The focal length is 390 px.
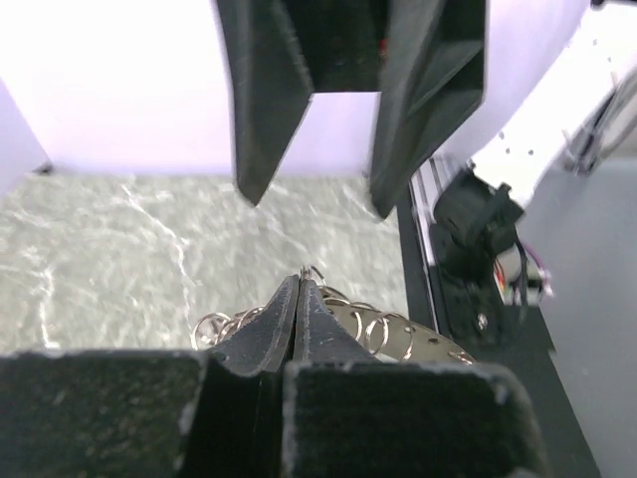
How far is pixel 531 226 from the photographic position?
1.907 feet

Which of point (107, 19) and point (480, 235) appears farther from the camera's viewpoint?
point (107, 19)

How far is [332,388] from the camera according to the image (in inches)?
1.25

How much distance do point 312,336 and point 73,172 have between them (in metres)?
0.878

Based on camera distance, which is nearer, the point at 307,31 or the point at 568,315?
the point at 307,31

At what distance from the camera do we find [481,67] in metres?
0.154

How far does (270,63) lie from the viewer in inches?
6.31

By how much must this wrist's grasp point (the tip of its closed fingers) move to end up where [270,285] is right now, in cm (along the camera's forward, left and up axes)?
(37.5, 5.7, -4.1)

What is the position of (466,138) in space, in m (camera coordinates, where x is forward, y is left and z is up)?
(0.710, -0.273, 0.187)

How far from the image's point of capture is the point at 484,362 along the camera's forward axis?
0.425 metres

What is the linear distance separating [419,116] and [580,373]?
406mm

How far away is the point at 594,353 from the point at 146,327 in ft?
1.715

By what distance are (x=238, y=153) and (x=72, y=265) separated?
0.527m

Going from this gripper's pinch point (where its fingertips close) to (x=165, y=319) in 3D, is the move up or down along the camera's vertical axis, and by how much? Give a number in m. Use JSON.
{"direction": "down", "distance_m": 0.080}

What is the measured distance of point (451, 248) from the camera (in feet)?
1.606

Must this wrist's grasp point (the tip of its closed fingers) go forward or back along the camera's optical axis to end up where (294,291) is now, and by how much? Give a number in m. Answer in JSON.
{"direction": "back", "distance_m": 0.021}

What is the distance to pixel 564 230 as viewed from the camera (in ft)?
1.881

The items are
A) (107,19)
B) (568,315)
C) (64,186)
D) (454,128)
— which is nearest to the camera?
(454,128)

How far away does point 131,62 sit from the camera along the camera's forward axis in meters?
0.642

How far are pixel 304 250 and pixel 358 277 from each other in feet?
0.305

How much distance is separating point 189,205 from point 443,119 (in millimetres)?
567

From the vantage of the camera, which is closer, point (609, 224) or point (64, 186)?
point (609, 224)

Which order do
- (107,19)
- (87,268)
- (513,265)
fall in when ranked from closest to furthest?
(513,265) < (87,268) < (107,19)

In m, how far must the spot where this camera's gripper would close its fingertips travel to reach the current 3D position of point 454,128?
0.089

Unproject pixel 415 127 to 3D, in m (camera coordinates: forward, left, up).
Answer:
(0.144, -0.036, 0.042)

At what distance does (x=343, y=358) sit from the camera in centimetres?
7.7

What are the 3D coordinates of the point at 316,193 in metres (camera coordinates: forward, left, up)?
(0.669, 0.002, 0.082)
